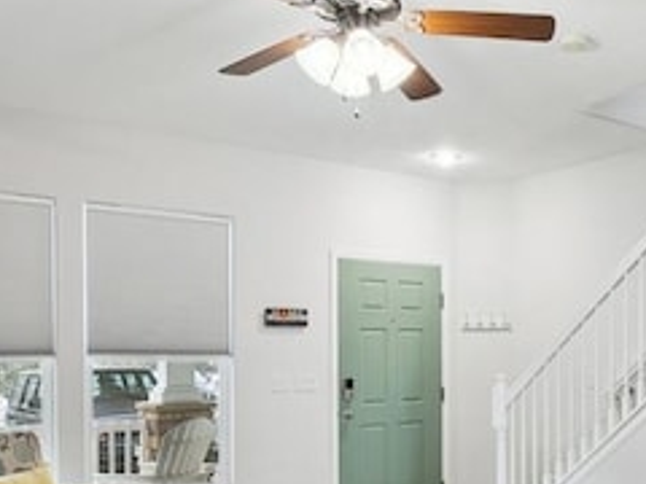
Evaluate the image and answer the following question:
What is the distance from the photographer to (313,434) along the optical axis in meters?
5.89

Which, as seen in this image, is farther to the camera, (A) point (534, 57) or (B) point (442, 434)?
(B) point (442, 434)

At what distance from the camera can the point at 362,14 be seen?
9.44 feet

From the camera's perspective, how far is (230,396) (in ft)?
18.5

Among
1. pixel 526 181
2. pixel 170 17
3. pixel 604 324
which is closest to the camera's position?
pixel 170 17

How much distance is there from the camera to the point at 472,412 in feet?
21.2

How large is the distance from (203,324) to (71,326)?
0.79m

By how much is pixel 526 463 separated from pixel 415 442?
145cm

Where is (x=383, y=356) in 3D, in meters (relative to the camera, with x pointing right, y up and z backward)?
(0.47, -0.87, -6.28)

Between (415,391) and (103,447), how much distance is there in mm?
2284

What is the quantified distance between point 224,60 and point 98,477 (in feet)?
8.55

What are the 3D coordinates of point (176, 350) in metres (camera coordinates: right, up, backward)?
(-0.87, -0.70, -5.49)

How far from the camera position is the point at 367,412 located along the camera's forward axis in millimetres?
6181

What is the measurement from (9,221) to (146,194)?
2.51 ft

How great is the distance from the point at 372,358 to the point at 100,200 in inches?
85.3

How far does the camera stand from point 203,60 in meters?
4.21

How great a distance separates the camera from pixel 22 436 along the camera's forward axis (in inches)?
191

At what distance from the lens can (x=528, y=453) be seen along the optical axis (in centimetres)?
509

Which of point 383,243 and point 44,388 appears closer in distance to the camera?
point 44,388

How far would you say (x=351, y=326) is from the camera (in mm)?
6141

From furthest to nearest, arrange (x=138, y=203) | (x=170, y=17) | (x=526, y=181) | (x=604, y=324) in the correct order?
(x=526, y=181) > (x=138, y=203) > (x=604, y=324) > (x=170, y=17)

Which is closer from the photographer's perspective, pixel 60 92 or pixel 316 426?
pixel 60 92

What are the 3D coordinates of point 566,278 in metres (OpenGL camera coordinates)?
(1.82, -0.27, -6.06)
